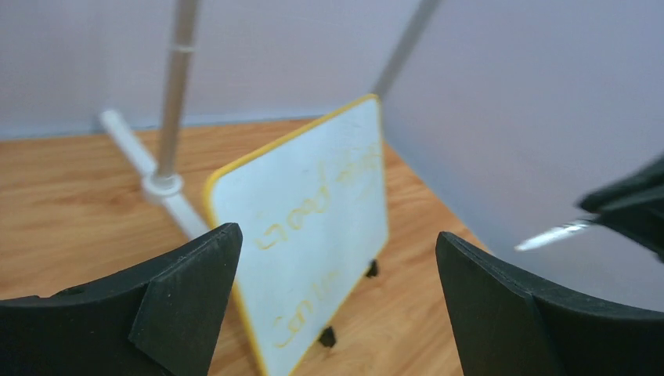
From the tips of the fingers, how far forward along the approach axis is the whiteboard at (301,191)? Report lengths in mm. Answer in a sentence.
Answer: The remaining forward travel before the fingers are even with the whiteboard at (301,191) is 165 mm.
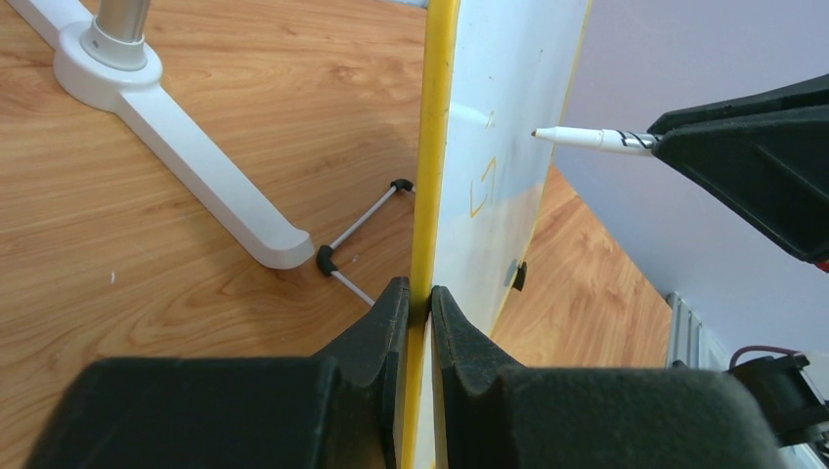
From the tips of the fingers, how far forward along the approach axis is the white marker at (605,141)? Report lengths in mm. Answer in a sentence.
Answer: The remaining forward travel before the fingers are even with the white marker at (605,141) is 73 mm.
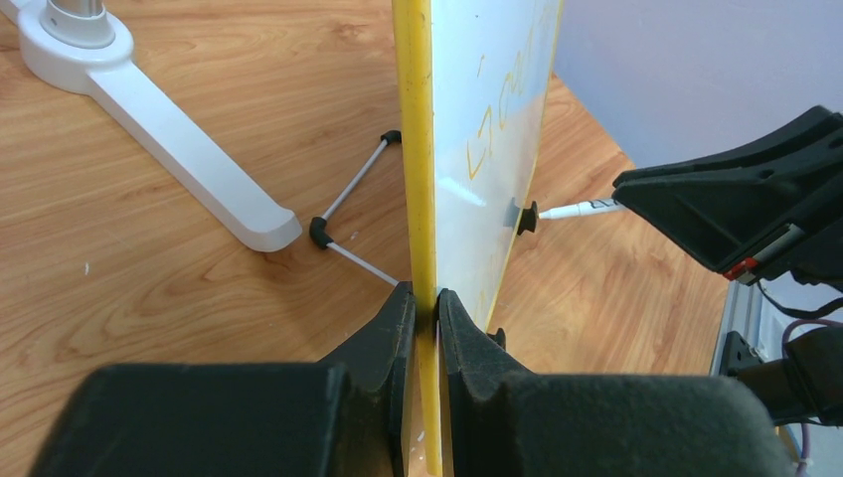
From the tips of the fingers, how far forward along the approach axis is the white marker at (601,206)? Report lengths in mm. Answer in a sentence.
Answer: The remaining forward travel before the fingers are even with the white marker at (601,206) is 126 mm.
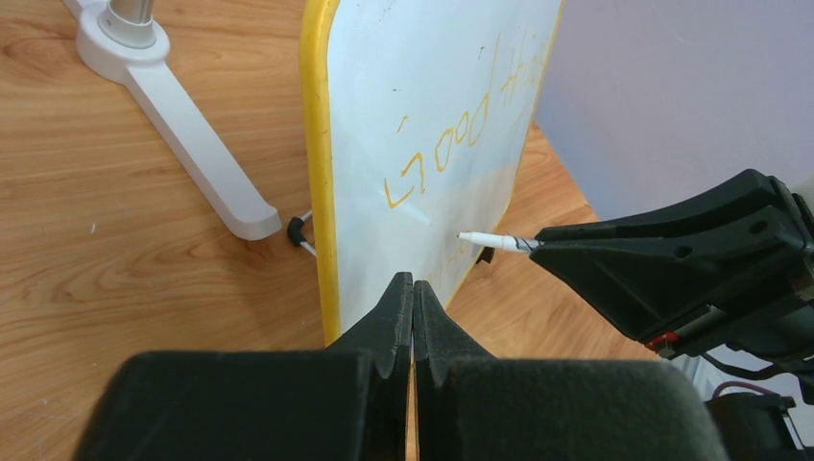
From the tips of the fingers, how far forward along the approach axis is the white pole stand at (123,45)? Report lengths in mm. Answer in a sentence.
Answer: The remaining forward travel before the fingers are even with the white pole stand at (123,45) is 211 mm.
